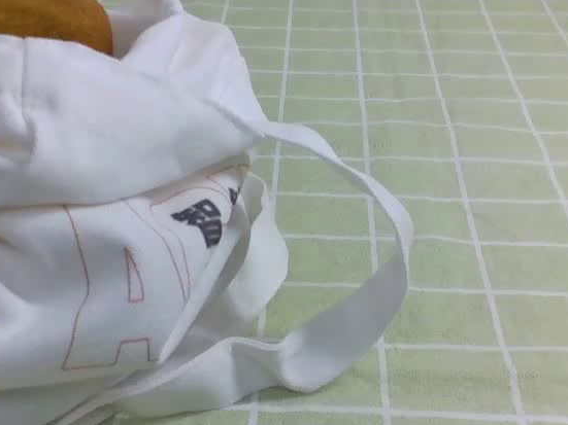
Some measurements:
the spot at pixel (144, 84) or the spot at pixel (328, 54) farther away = spot at pixel (328, 54)
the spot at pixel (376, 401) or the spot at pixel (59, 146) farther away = spot at pixel (376, 401)
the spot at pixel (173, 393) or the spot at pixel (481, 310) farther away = spot at pixel (481, 310)
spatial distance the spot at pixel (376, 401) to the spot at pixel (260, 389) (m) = 0.039
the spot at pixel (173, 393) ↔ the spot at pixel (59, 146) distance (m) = 0.112
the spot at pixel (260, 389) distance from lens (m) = 0.306
